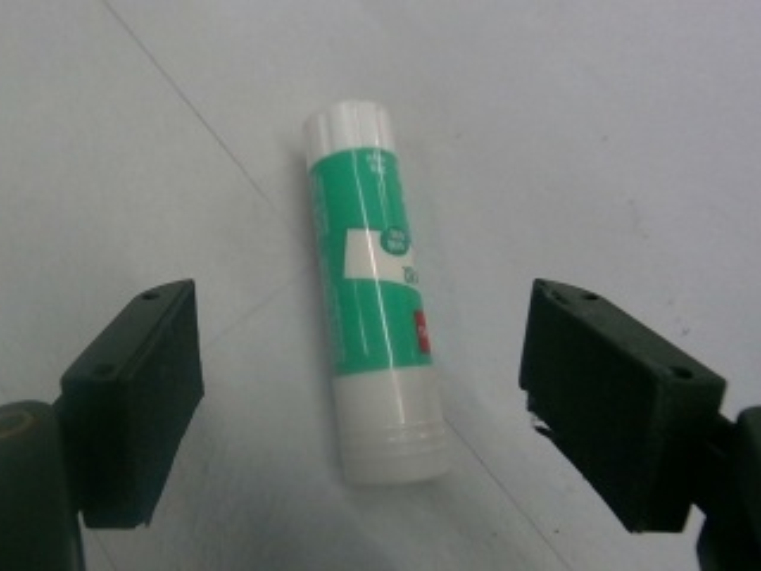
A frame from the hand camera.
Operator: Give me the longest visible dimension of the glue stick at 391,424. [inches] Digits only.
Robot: 3.7
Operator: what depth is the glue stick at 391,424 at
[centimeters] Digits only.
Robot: 11.7
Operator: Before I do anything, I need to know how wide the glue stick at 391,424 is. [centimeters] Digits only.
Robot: 2.3
